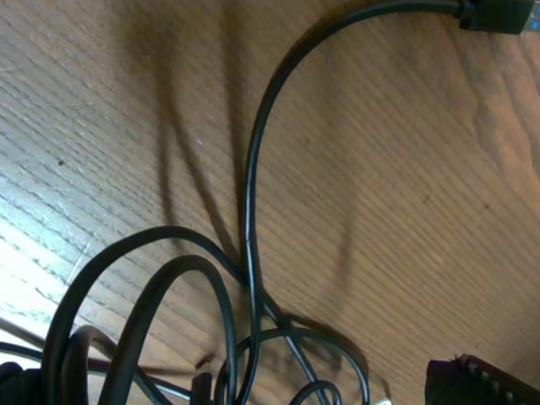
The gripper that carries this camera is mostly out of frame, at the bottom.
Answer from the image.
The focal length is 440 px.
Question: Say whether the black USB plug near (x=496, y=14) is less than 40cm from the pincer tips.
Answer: Yes.

